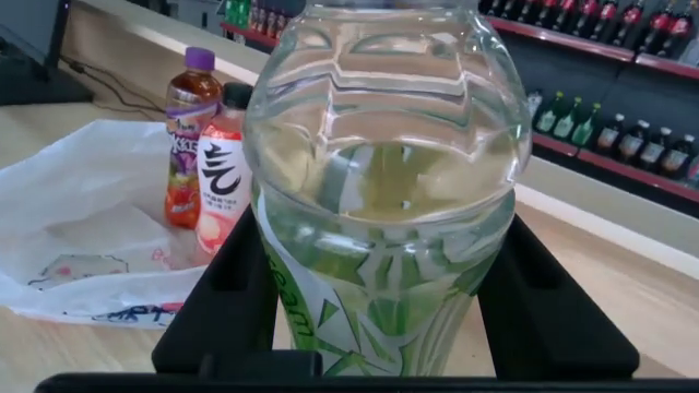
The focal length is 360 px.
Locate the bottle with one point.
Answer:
(377, 207)

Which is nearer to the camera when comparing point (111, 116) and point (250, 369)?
point (250, 369)

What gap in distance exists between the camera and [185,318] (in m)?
0.072

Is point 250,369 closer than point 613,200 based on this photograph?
Yes

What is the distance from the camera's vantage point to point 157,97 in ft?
2.723

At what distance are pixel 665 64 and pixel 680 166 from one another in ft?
1.347

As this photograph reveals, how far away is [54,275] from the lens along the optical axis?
355 mm

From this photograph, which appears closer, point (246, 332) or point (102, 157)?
point (246, 332)

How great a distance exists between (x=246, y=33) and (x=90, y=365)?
2.322m

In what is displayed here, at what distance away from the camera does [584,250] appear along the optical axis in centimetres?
45.7

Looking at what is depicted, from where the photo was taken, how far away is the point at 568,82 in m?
1.724

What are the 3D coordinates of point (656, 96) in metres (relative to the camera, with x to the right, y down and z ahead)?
(1.317, -0.423, 1.561)

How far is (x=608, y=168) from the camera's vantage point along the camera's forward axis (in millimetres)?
1550

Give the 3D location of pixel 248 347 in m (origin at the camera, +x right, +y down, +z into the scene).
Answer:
(-0.019, 0.029, 0.069)

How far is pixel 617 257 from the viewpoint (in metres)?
0.439

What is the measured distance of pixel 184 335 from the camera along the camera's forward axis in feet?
0.224

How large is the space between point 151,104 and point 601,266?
0.866 m

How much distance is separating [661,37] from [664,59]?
0.297 ft
